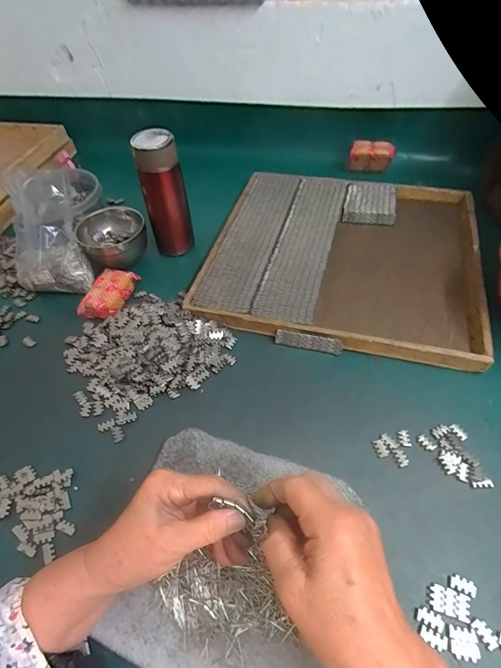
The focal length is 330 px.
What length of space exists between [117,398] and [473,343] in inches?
18.14

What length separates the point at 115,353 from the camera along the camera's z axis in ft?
1.45

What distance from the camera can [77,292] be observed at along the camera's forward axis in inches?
21.34

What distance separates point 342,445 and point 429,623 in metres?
0.17

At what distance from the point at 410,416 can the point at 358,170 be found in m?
0.58

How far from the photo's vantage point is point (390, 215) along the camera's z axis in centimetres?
62.7

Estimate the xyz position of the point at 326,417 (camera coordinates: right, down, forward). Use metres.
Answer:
(0.088, 0.101, 0.377)

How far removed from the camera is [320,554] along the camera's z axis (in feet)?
0.58

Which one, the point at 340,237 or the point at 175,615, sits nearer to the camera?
the point at 175,615

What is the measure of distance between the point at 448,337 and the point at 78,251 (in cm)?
54.7

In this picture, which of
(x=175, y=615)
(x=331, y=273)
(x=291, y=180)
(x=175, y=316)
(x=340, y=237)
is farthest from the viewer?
(x=291, y=180)

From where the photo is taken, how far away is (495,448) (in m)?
0.35

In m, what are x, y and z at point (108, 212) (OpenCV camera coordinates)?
(-0.236, -0.191, 0.597)

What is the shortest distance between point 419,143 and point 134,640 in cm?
91.8

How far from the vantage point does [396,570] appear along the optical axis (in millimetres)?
271

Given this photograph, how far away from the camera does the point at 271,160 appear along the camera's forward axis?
2.985 ft

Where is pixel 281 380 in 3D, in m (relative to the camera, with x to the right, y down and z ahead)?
(0.039, 0.063, 0.414)

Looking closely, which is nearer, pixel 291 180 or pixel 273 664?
pixel 273 664

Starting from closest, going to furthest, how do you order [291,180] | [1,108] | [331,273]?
[331,273]
[291,180]
[1,108]

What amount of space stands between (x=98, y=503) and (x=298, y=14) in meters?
0.83

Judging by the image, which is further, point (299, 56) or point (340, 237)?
point (299, 56)

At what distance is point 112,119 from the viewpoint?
86.4 cm

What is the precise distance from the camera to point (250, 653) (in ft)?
0.73
